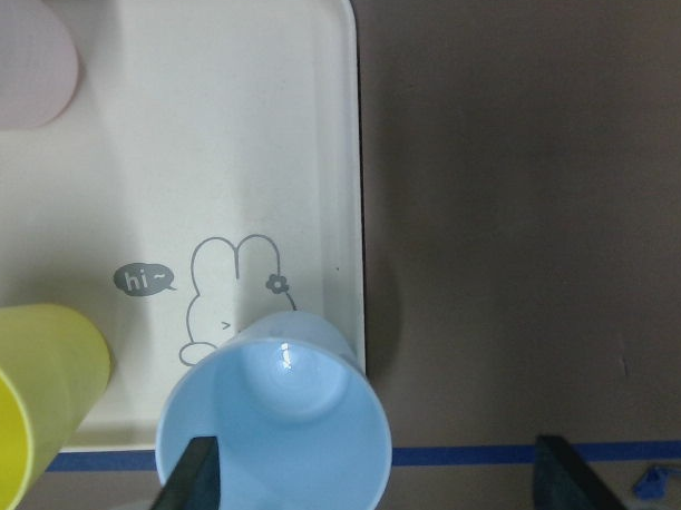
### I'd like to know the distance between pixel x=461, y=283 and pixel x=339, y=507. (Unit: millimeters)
About 116 millimetres.

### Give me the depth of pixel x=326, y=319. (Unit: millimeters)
Looks like 249 millimetres.

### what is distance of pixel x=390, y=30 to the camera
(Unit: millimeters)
Its depth is about 234 millimetres.

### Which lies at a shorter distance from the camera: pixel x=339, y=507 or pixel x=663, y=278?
Pixel x=339, y=507 is nearer.

